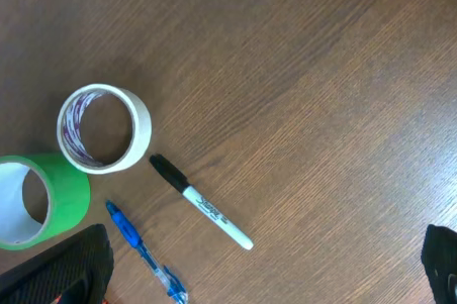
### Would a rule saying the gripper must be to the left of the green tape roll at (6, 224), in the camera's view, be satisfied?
No.

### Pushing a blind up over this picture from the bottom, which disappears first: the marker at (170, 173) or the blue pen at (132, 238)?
The blue pen.

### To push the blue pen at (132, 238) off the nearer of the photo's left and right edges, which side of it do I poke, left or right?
Right.

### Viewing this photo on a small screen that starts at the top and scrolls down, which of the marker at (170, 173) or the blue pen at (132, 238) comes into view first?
The marker.

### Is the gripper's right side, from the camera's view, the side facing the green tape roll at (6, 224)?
No.

